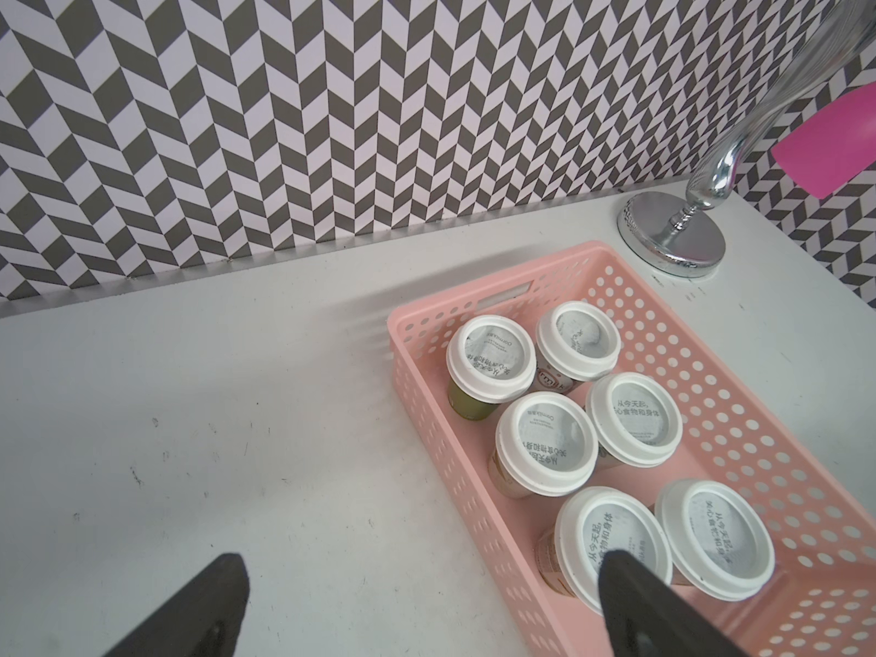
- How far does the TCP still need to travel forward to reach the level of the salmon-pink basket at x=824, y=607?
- ~9.8 cm
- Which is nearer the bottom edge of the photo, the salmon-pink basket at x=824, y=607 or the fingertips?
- the salmon-pink basket at x=824, y=607
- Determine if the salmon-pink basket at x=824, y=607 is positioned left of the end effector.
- no
